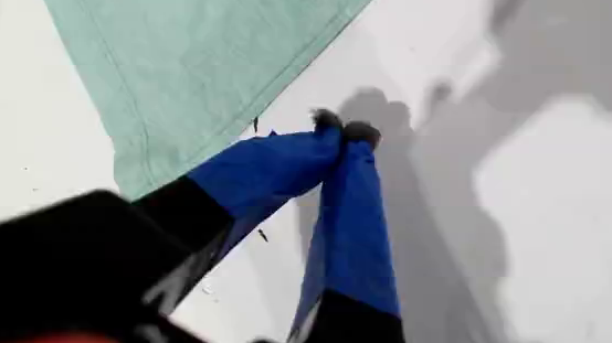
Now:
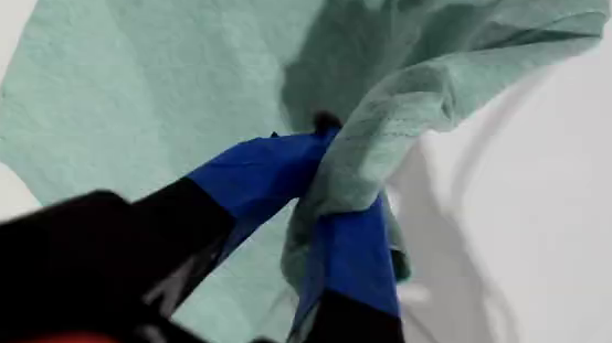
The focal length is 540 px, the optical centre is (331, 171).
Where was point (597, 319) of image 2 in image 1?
out of view
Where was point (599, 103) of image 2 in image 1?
out of view
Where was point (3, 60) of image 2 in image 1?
out of view
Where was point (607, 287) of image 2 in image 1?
out of view
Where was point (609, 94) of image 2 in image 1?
out of view
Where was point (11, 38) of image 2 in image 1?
out of view
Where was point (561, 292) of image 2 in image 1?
out of view
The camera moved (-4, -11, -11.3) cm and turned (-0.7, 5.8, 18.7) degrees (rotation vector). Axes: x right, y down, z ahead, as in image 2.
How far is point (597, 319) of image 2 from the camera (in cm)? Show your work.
In image 1: out of view, so can't triangulate
Depth by eye ≈ 25.2 cm
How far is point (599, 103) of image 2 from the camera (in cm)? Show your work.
In image 1: out of view, so can't triangulate
Depth by eye ≈ 22.4 cm
